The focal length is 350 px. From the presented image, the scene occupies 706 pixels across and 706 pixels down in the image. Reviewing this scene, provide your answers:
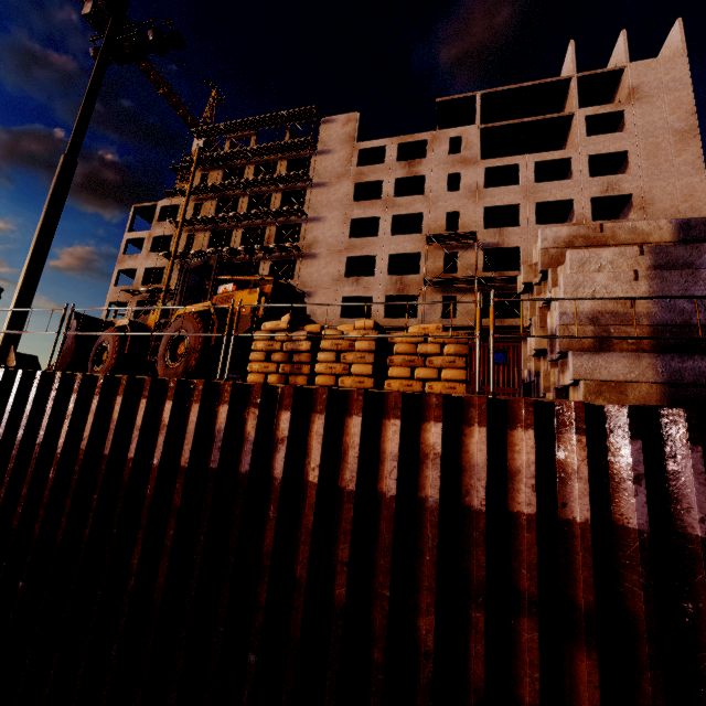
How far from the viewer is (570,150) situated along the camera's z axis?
1164 inches

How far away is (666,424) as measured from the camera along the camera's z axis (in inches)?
146

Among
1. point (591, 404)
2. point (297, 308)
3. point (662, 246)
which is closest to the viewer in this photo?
point (591, 404)

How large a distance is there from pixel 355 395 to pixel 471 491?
5.79ft

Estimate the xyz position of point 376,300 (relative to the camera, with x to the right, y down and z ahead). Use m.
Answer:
(2.09, -4.61, 31.06)

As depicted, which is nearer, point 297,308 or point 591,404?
point 591,404

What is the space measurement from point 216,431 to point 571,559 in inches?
180

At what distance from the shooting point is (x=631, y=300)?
461 cm

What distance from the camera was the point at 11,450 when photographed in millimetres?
6250

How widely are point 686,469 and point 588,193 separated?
32375 mm

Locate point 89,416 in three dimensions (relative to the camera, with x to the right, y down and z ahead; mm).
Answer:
(-4306, 1038, 5777)

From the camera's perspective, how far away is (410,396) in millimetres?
4504

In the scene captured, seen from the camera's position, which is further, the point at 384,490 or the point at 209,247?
the point at 209,247

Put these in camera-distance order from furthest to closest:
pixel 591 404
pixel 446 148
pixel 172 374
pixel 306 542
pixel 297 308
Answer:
pixel 446 148
pixel 297 308
pixel 172 374
pixel 306 542
pixel 591 404

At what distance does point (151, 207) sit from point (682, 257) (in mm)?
51118

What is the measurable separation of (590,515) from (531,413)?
1136 mm

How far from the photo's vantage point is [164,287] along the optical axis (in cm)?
3509

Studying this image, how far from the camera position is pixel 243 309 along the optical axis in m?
8.74

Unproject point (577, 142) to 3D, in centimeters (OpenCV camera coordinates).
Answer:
(1891, -1770, 2973)

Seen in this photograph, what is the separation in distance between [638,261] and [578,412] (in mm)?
2471

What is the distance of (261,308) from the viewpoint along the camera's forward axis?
8180 millimetres

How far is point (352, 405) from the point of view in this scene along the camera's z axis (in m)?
4.64

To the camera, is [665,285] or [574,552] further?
[665,285]
